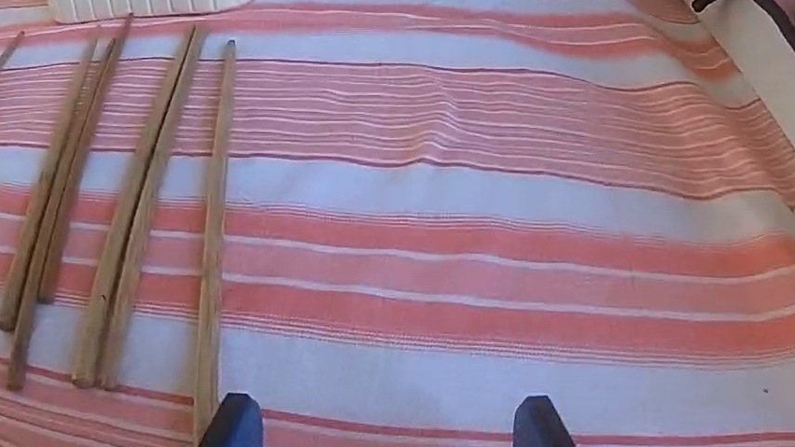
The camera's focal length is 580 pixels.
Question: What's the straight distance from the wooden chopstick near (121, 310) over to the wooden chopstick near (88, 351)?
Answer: Roughly 0.02 metres in a straight line.

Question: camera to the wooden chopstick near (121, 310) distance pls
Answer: The camera is 0.17 metres from the wooden chopstick near (121, 310).

